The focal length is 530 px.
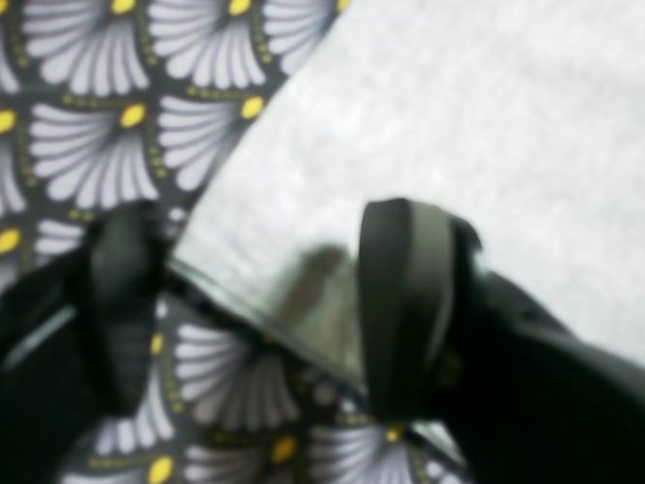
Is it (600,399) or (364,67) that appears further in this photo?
(364,67)

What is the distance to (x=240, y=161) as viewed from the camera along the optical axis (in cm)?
11.9

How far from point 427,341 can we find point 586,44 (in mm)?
113

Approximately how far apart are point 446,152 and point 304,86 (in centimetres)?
3.9

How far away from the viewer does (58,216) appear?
10.6 centimetres

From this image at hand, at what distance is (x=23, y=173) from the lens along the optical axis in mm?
105

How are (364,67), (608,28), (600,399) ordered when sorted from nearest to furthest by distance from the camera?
(600,399) < (364,67) < (608,28)

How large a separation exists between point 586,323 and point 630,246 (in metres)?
0.025

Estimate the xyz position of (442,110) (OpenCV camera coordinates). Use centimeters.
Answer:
(2.9, -3.3, 13.8)

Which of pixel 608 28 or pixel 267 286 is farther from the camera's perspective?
pixel 608 28

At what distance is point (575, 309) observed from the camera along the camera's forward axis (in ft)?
0.465

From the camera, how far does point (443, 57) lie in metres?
0.139

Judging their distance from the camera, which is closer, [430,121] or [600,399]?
[600,399]

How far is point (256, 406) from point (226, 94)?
72 millimetres

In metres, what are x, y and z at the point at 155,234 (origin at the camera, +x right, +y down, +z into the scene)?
(-0.035, -0.002, 0.107)

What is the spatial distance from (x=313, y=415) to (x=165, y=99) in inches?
3.11

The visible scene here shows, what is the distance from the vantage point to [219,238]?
0.375 feet

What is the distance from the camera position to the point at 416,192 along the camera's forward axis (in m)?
0.133

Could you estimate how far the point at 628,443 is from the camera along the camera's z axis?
59 millimetres

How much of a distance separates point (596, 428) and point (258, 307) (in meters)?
0.069

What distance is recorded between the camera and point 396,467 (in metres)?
0.123

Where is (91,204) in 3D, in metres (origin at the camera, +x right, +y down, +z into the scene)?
(-0.050, -0.008, 0.109)

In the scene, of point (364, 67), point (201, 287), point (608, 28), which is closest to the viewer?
point (201, 287)
